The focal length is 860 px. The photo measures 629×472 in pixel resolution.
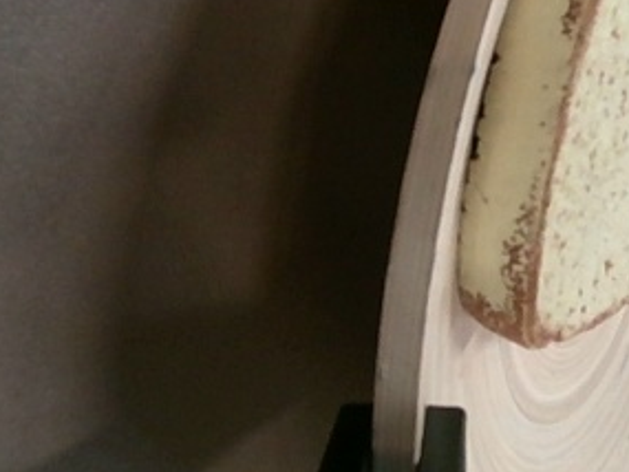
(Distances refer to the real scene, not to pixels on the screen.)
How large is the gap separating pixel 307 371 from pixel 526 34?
90mm

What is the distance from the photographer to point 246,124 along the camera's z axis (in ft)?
0.550

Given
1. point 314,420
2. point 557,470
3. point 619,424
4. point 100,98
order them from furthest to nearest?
1. point 619,424
2. point 557,470
3. point 314,420
4. point 100,98

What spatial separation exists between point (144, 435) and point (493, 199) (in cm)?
7.8

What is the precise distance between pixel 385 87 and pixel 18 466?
10.6cm

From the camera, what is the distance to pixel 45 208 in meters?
0.141

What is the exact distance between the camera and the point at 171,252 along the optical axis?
161 mm

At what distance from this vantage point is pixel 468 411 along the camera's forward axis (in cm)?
20.1

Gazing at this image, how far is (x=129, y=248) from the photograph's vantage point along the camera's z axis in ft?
0.506

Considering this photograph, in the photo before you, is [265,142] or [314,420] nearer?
[265,142]

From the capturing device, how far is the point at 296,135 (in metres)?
0.179

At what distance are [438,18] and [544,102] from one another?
0.059 meters

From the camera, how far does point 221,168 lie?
16.5cm

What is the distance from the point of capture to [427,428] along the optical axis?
0.499ft

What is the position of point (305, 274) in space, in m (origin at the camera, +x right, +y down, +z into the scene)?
(-0.001, 0.008, 0.190)

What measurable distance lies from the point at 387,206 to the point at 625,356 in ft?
0.418

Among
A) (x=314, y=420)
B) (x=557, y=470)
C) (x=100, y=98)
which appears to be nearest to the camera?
(x=100, y=98)

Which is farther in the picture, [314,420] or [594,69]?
[314,420]

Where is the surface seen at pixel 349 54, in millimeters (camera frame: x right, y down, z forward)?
(8, -40, 185)

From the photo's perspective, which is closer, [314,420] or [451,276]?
[451,276]

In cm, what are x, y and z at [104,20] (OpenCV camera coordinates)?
(-3.3, -3.4, 14.0)

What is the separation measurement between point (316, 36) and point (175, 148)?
0.041 meters

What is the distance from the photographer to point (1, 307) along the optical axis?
0.139 meters
